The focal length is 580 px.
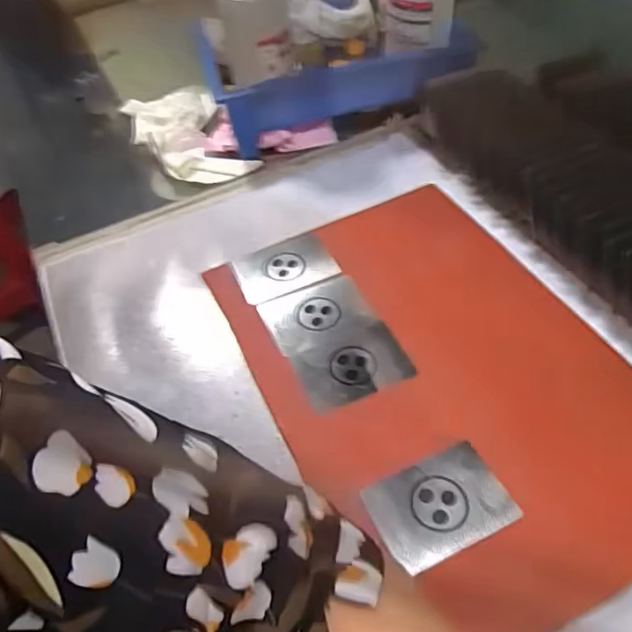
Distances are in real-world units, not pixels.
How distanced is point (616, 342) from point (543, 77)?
276mm

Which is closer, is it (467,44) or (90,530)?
(90,530)

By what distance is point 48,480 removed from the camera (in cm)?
20.5

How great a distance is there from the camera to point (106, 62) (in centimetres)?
92.0

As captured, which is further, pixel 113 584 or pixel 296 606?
pixel 296 606

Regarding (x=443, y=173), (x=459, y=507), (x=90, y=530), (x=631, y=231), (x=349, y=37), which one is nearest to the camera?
(x=90, y=530)

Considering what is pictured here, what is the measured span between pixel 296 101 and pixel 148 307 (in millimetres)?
288

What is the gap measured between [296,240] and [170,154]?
8.90 inches

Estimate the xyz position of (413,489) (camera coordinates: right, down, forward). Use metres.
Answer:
(0.066, 0.118, 0.390)

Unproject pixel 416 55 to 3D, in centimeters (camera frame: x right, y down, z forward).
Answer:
(11.5, -29.8, 65.9)

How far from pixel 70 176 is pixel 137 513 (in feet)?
2.013

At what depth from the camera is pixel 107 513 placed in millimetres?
215

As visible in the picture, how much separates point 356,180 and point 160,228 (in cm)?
22.0

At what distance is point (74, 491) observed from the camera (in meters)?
0.208

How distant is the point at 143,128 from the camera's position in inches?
28.93

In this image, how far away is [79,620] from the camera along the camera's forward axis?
0.709ft

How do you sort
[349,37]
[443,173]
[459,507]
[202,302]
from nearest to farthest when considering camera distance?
[459,507] → [202,302] → [443,173] → [349,37]

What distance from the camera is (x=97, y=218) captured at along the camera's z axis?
2.131 ft

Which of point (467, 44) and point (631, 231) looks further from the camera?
point (467, 44)

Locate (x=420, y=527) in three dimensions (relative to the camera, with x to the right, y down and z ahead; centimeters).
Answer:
(6.8, 13.7, 37.3)

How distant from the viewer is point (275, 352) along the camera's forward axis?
484 millimetres

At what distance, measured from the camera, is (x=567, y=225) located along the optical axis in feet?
1.503

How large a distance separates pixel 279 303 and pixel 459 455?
205 millimetres
